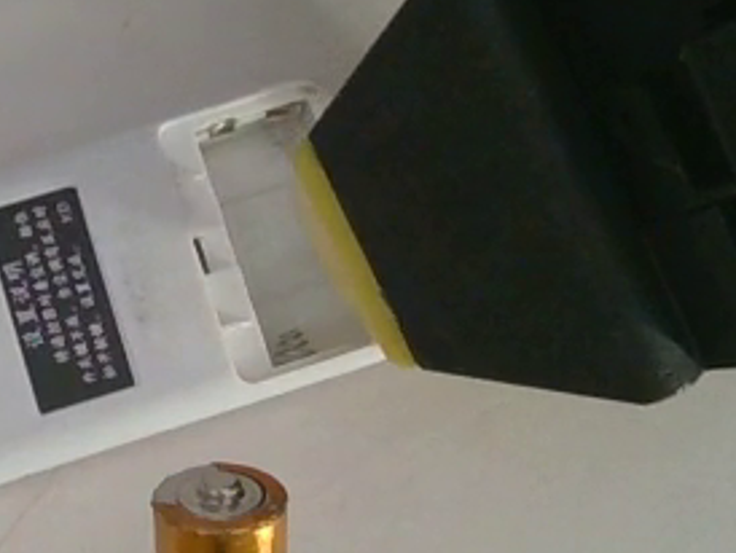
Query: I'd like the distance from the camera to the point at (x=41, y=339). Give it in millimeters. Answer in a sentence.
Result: In camera coordinates, the point at (x=41, y=339) has a depth of 175 millimeters.
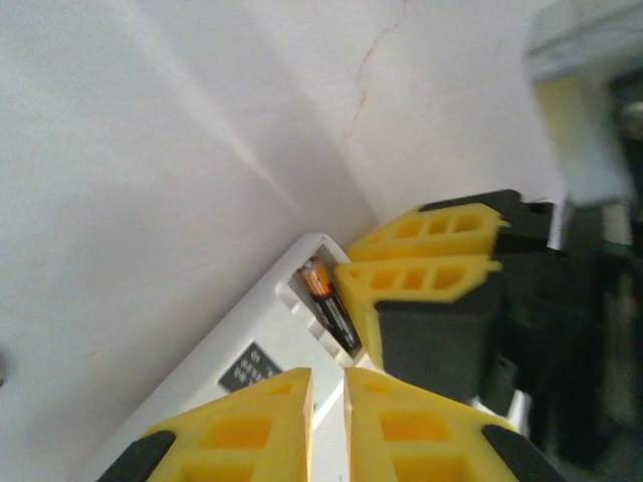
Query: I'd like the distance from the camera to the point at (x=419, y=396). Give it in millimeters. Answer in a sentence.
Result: In camera coordinates, the point at (x=419, y=396) has a depth of 75 millimeters.
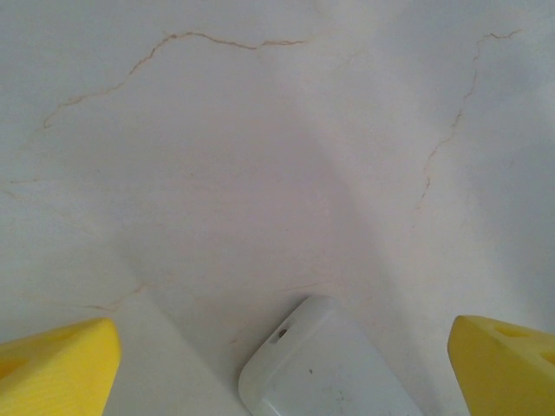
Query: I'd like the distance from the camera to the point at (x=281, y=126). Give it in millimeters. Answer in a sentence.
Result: In camera coordinates, the point at (x=281, y=126) has a depth of 161 millimeters.
